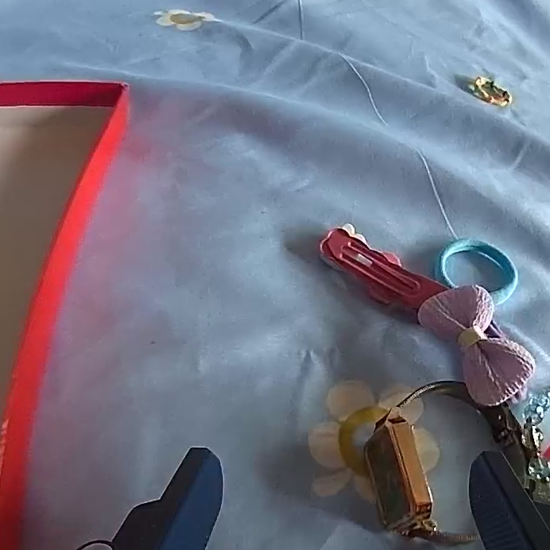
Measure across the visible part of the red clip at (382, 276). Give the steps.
Real size: about 4.7 cm
Edges: (323, 240), (423, 301)
Size in pixels = sqrt((423 - 323)^2 + (301 - 240)^2) = 117 px
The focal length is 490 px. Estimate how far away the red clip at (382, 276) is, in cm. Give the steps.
Depth = focal length * real size / size in pixels = 490 * 4.7 / 117 = 19.7 cm
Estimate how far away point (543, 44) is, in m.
0.41
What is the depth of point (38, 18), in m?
0.25
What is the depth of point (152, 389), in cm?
15.4
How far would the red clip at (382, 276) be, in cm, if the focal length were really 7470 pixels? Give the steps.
Depth = focal length * real size / size in pixels = 7470 * 4.7 / 117 = 300.1 cm
